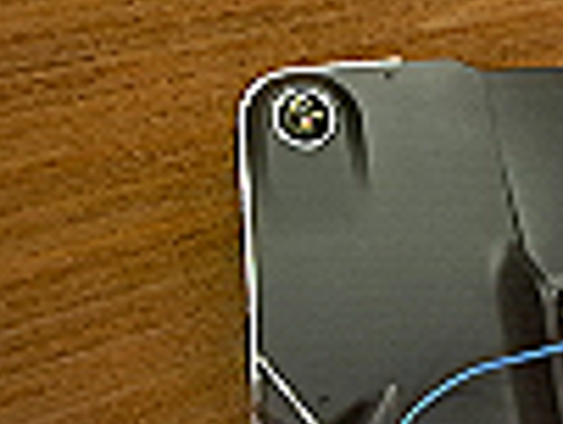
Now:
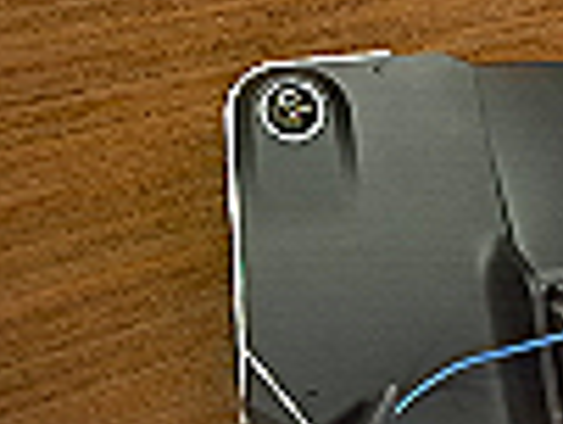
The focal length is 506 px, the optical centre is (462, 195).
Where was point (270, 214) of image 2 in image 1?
[284, 221]
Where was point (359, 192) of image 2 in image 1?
[371, 198]
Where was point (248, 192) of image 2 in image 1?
[259, 197]
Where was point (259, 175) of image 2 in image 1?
[270, 181]
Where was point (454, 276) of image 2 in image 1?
[466, 281]
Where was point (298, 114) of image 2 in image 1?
[309, 120]
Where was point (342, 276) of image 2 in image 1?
[356, 281]
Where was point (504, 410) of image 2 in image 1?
[517, 414]
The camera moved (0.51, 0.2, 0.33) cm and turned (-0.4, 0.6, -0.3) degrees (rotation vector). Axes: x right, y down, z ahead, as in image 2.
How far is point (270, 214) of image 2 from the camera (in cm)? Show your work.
Same point in image 1: (284, 221)
Lens distortion: small
Without the rotation = (284, 221) rotated by (0.4, -0.6, 0.3) degrees = (278, 217)
Shift in x = 278 - 270 = 8 px, too small to triangulate
Depth by eye ≈ 41.5 cm
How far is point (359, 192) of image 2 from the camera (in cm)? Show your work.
Same point in image 1: (371, 198)
Lens distortion: small
Without the rotation = (371, 198) rotated by (0.4, -0.6, 0.3) degrees = (366, 194)
Shift in x = 366 - 359 = 7 px, too small to triangulate
Depth by eye ≈ 43.6 cm
